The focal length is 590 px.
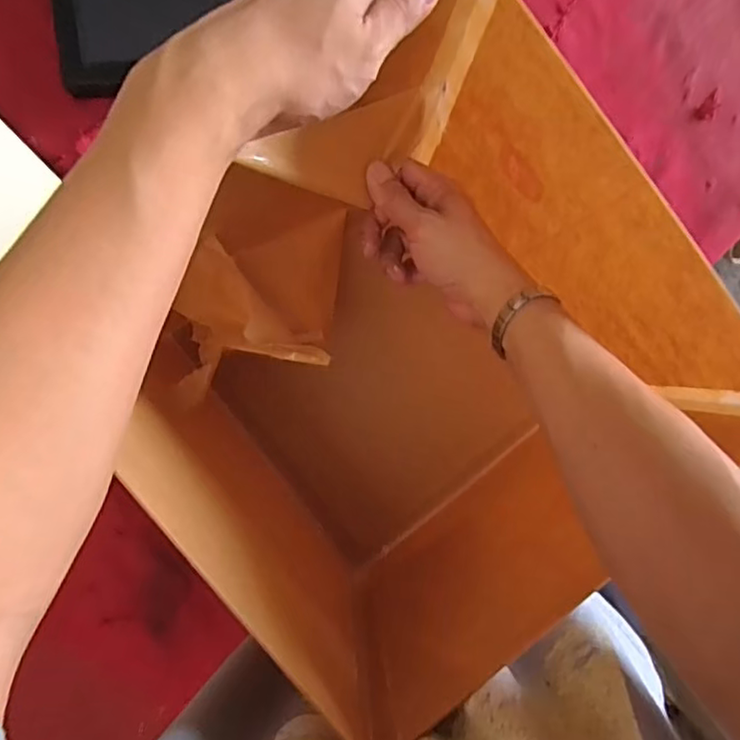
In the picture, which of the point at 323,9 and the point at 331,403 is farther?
the point at 331,403

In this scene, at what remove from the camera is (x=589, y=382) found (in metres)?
0.30

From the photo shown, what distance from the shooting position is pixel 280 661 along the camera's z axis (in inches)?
11.97

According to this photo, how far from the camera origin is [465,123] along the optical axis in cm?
45.0

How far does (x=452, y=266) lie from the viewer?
36.8 centimetres

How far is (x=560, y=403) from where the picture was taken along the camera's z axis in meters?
0.30

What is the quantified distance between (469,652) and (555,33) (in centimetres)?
60.9

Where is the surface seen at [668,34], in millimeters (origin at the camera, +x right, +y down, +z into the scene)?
(332, -372, 621)

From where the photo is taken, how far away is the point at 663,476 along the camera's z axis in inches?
9.92

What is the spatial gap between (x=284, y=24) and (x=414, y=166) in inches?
6.08

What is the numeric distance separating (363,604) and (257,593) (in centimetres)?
19.7

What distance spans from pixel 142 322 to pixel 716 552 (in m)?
0.26

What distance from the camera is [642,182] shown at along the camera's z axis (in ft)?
1.03

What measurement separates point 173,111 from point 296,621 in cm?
28.3

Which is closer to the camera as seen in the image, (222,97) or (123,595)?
(222,97)

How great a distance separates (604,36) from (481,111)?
320 mm

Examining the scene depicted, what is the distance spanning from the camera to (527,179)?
0.42 metres

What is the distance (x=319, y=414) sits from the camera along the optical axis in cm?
63.4

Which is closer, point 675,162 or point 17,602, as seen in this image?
point 17,602

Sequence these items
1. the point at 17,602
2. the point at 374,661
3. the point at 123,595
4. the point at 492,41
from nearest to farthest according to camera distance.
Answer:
the point at 17,602 → the point at 492,41 → the point at 374,661 → the point at 123,595

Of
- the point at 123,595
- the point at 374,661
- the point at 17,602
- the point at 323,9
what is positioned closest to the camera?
the point at 17,602

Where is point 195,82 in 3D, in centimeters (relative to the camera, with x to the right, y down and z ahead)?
(-7.1, -11.8, 25.0)

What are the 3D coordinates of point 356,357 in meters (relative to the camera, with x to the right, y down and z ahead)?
(-0.012, -0.014, 0.646)
